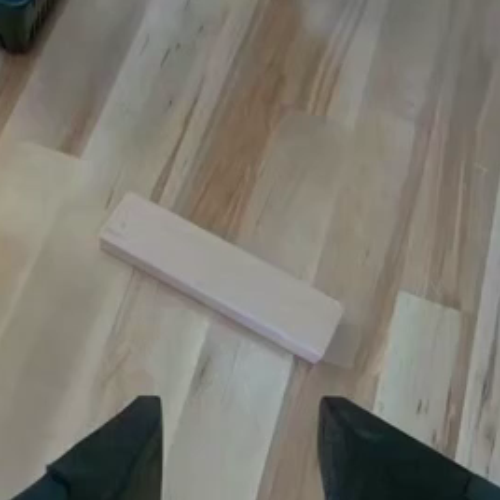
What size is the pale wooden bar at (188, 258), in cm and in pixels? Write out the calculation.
Real span ≈ 12.1 cm
Endpoints: (110, 216), (332, 336)
Span in pixels = √((332 − 110)² + (336 − 216)²) = 252 px
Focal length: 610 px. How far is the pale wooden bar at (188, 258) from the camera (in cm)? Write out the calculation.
Distance = focal length × real span / span in pixels = 610 × 12.1 / 252 = 29.3 cm
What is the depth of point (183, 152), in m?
0.325
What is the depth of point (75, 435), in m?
0.274
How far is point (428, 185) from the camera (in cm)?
33.6
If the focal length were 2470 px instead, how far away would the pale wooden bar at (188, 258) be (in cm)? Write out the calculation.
Distance = focal length × real span / span in pixels = 2470 × 12.1 / 252 = 118.6 cm
